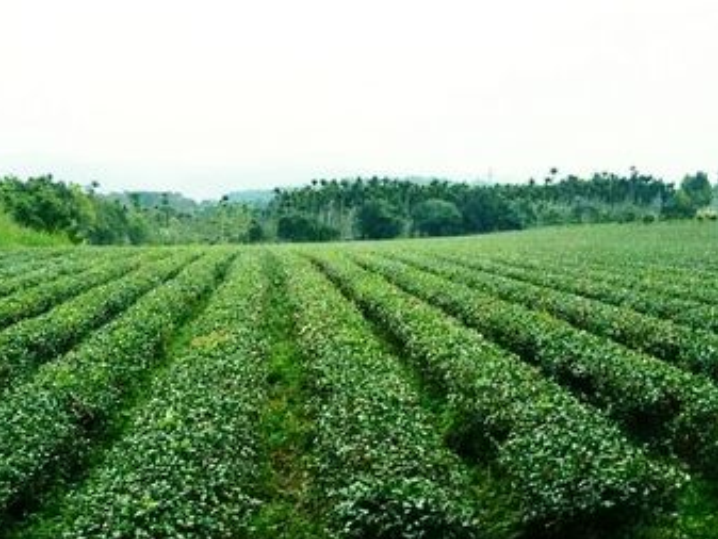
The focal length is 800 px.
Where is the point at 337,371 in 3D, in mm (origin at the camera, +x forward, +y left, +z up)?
(15414, 427, -1990)

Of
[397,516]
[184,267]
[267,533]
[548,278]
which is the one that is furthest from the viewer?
[184,267]

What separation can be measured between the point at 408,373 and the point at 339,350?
1842 millimetres

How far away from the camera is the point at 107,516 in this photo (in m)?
8.18

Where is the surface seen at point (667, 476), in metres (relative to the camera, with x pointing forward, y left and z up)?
(9.71, -3.68, -2.49)

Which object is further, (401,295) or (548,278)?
(548,278)

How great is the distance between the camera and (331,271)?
1661 inches

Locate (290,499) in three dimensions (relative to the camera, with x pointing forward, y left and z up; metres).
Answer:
(11.96, 1.04, -3.49)

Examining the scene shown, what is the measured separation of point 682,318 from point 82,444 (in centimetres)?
1706

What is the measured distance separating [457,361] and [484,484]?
397cm

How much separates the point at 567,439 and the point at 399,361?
914cm

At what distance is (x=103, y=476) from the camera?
9916 millimetres

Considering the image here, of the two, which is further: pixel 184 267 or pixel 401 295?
pixel 184 267

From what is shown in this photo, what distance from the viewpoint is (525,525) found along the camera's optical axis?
1040 cm

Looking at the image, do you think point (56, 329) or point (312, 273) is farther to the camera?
point (312, 273)

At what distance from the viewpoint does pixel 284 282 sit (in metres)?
37.1

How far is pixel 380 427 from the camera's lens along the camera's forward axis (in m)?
11.5

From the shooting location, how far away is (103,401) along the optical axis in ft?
46.7

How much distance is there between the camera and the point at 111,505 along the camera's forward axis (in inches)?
332

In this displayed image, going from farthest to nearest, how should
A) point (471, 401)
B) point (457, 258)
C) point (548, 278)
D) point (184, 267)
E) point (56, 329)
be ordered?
point (457, 258) > point (184, 267) > point (548, 278) > point (56, 329) > point (471, 401)

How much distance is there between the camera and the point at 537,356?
60.1 feet

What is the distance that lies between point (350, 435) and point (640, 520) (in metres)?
3.98

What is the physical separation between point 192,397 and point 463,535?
231 inches
